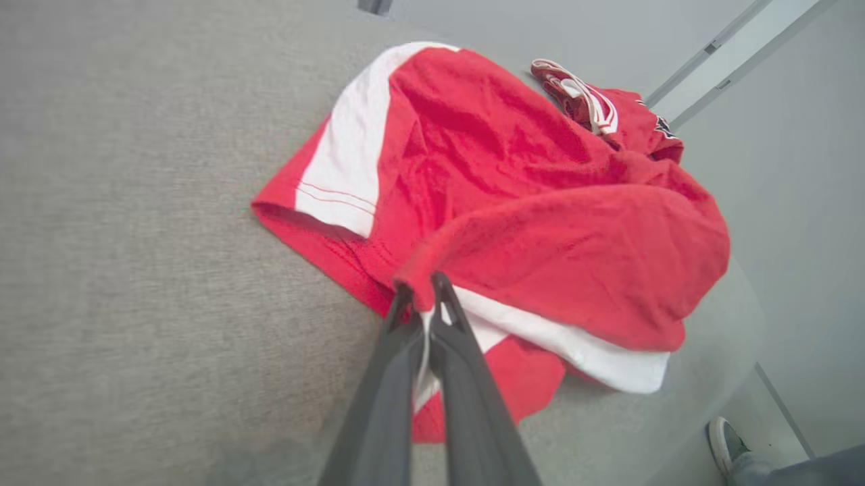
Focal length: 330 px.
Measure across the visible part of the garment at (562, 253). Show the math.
True size ≈ 23.1 cm
Endpoints: (346, 88), (680, 344)
Size in pixels = √((680 − 346)² + (344 − 88)²) = 421 px
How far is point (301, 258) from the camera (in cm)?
16.0
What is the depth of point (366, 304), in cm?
16.5
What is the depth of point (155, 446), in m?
0.110
